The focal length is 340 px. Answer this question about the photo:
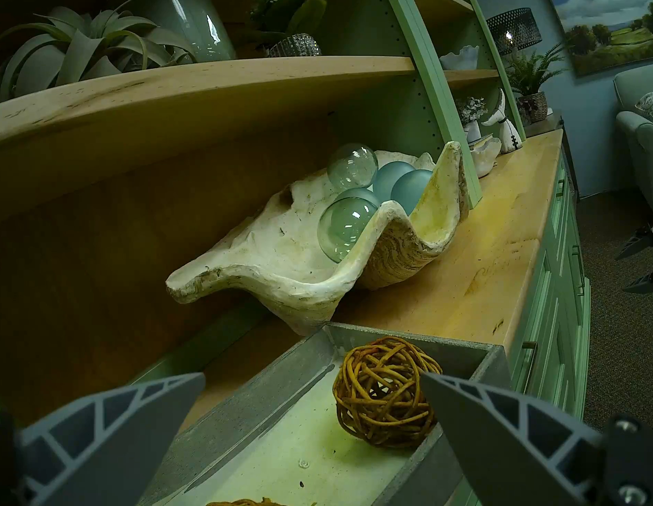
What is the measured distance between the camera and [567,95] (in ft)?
7.75

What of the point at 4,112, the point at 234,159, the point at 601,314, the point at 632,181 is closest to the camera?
the point at 4,112

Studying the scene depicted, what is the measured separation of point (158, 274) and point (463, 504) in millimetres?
510

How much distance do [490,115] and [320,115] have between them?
0.76 meters

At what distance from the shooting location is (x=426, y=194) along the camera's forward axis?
1.518 feet

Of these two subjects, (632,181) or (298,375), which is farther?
(632,181)

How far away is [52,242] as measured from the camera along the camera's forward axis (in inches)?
16.43

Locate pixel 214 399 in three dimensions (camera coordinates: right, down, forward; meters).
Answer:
(-0.147, 0.193, 0.414)

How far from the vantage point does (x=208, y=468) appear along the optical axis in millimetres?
281

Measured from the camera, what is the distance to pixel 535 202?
25.16 inches

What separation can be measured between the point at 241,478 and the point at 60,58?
41.8 cm

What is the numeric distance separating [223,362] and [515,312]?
16.46 inches

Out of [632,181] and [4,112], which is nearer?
[4,112]

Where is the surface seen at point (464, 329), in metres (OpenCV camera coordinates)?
(0.149, 0.081, 0.350)

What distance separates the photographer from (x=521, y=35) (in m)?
2.17

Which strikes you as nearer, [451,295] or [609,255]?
[451,295]

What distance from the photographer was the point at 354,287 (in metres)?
0.55

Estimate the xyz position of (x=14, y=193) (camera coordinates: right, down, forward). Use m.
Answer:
(-0.340, -0.072, 0.308)

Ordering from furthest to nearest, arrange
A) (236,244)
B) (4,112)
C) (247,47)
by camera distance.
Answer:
(247,47)
(236,244)
(4,112)

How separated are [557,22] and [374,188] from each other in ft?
9.08

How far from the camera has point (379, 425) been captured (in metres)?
0.21

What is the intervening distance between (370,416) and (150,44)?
1.341ft

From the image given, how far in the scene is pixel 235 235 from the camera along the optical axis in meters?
0.54
